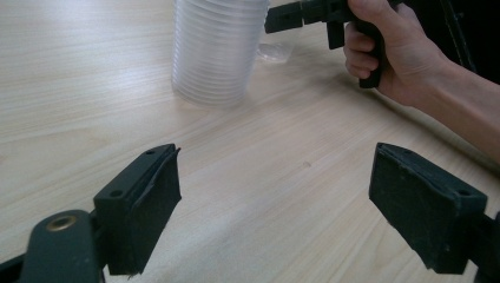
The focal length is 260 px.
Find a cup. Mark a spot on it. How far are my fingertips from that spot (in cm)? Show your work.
Where the fingertips would meet: at (273, 156), depth ≈ 11.2 cm
Cup: at (219, 25), depth ≈ 17.4 cm
Forward = object depth - fingertip depth = 17.4 - 11.2 = 6.2 cm
Right of the fingertips ≈ -3.0 cm
Down from the fingertips ≈ -8.6 cm
Straight-line distance = sqrt(forward^2 + right^2 + down^2) = sqrt(6.2^2 + (-3.0)^2 + (-8.6)^2) = 11.0 cm
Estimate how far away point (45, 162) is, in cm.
15.2
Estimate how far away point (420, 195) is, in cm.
7.2
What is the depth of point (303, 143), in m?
0.22
